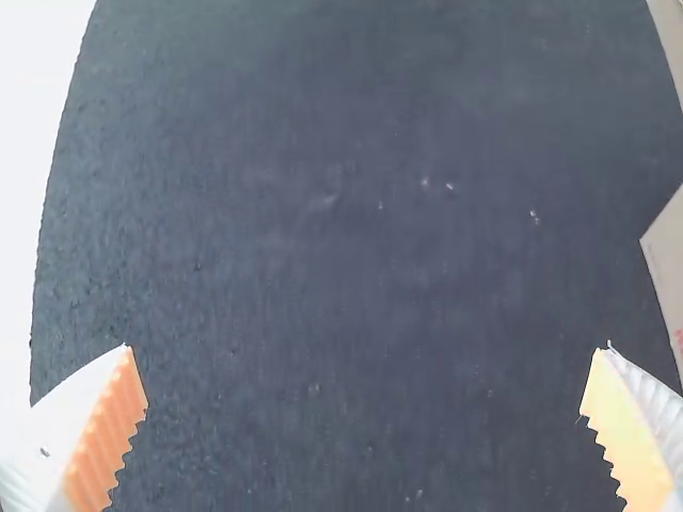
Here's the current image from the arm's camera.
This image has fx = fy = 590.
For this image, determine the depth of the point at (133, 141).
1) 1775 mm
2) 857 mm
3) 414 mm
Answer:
3
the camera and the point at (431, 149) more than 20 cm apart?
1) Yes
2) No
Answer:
1
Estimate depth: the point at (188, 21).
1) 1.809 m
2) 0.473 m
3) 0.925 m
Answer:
2
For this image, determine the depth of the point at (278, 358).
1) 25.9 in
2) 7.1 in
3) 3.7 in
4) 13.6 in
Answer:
4
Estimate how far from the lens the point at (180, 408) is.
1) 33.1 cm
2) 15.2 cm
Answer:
1
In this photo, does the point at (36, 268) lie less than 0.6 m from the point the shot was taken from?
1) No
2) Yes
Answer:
2
